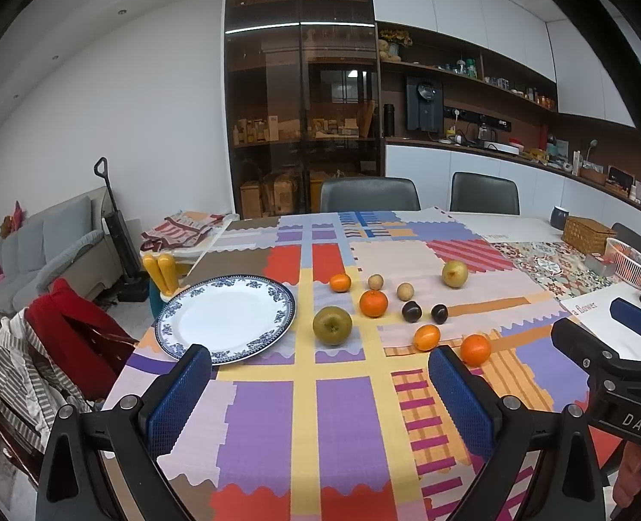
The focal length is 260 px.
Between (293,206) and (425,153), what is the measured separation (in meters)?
0.822

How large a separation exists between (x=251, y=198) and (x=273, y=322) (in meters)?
1.267

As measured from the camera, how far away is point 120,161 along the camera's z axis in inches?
57.53

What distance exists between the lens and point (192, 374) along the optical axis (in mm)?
85

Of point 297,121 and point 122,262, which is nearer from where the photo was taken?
point 297,121

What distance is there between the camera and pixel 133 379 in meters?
0.247

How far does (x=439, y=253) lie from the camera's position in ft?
1.832

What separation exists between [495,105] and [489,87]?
25.4cm

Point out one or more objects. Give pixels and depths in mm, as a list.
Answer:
- plate (227,313): 379 mm

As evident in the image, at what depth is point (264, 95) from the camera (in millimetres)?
1282

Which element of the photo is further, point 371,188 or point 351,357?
point 371,188

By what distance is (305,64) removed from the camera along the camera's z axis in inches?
44.27

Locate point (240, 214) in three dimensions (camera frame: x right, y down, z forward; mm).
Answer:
(-466, -270, 1484)

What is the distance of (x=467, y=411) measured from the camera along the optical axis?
67 mm

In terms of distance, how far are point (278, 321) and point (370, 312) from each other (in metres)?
0.128

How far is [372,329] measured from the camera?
13.56 inches

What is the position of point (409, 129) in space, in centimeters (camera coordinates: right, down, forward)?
(58.0, -86.2, 151.3)

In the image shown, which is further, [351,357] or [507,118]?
[507,118]
